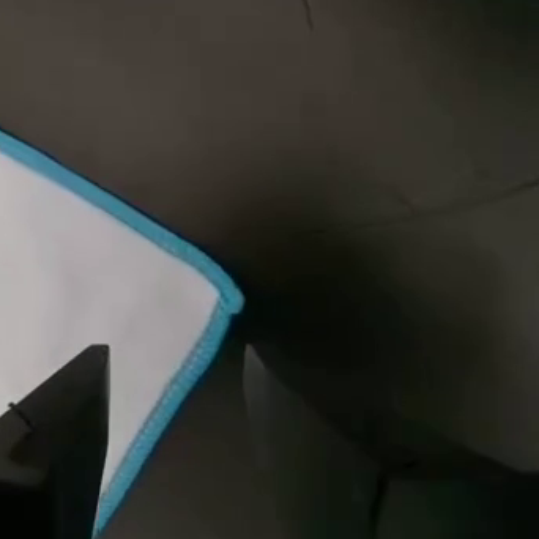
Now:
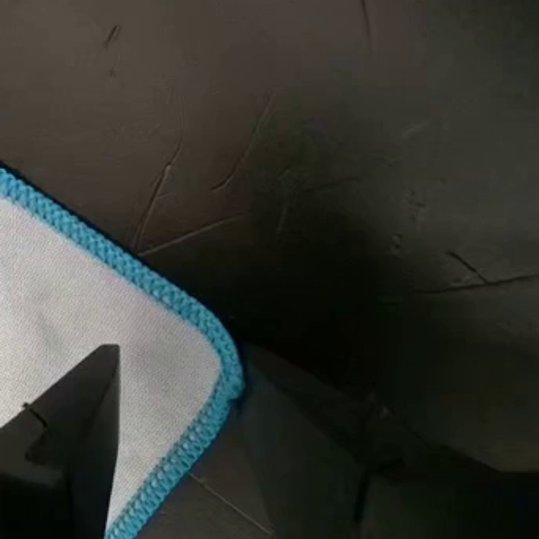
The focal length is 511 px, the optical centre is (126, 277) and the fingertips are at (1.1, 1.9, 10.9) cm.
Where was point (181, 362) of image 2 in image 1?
[186, 297]
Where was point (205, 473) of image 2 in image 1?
[207, 390]
